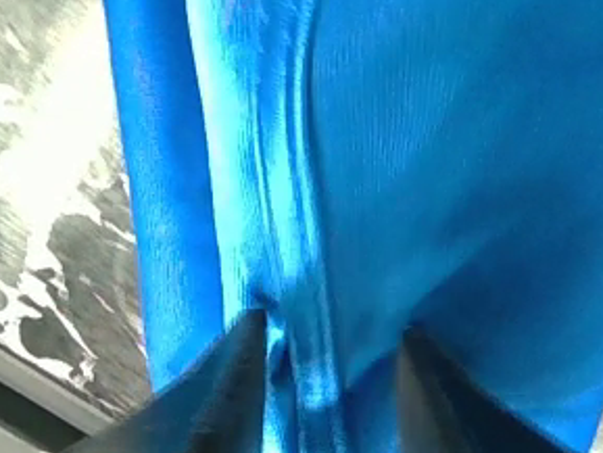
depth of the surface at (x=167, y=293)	5.8 inches.
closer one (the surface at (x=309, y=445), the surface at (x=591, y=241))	The surface at (x=591, y=241).
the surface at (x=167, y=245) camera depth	5.5 inches.
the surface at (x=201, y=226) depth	5.4 inches.
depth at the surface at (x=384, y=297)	5.0 inches.
